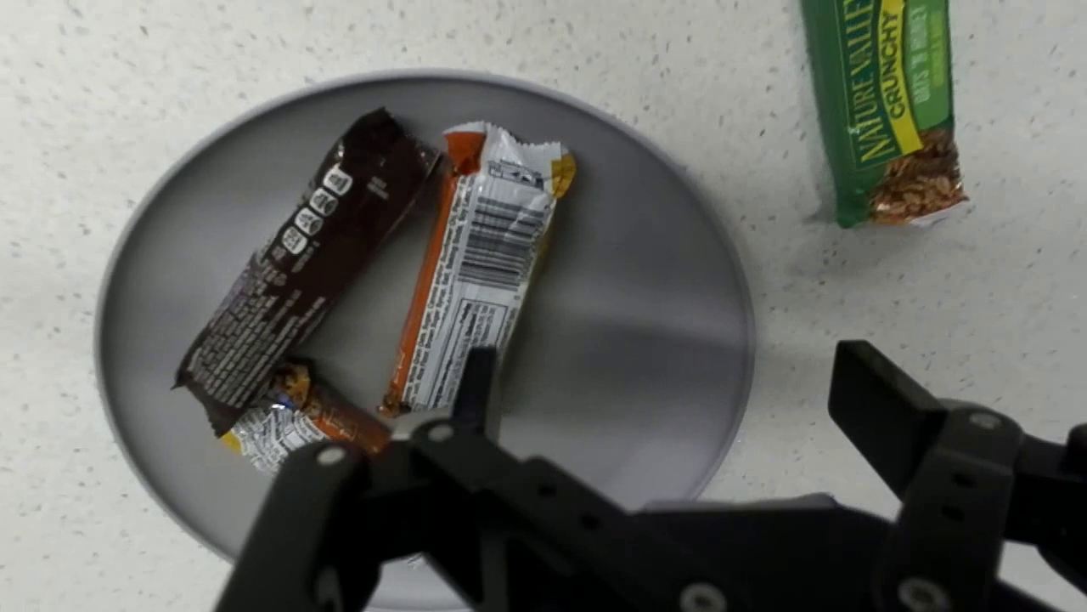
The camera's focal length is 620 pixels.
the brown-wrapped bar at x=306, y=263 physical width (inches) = 1.1
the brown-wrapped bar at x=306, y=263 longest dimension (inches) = 5.0
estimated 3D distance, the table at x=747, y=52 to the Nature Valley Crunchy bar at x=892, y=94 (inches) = 2.0
